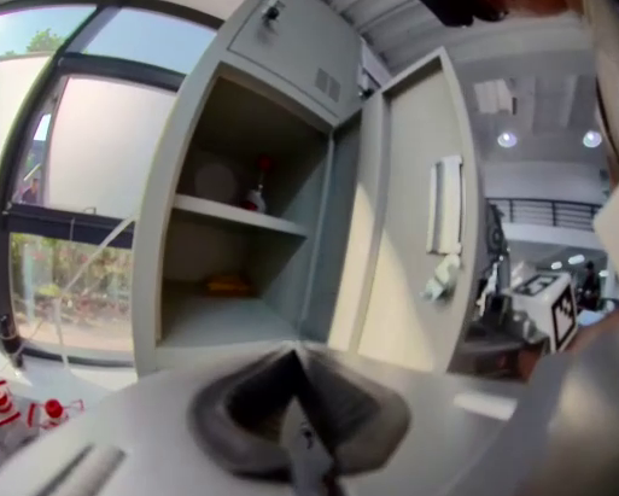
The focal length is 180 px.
Under 35cm from the camera, the open locker at pixel column 243, row 248? Return a boolean. false
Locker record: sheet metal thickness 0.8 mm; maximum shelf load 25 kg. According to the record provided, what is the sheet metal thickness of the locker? The sheet metal thickness of the locker is 0.8 mm.
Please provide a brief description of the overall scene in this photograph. The photograph shows a pale metal locker with an open compartment containing a shelf and a few small items, viewed from just behind a dark gripper. Large windows stand to the left, with greenery visible outside. To the right, a bright indoor space with ceiling lights and a railing can be seen.
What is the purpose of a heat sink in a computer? A heat sink draws heat away from components such as the processor and disperses it into the surrounding air.
Distance of the spot at pixel column 181, row 191 relative to the spot at pixel column 328, row 316? Tell me briefly. 52.6cm
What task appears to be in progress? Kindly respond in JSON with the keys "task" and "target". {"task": "reaching towards or operating an open storage compartment", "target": "metal locker"}
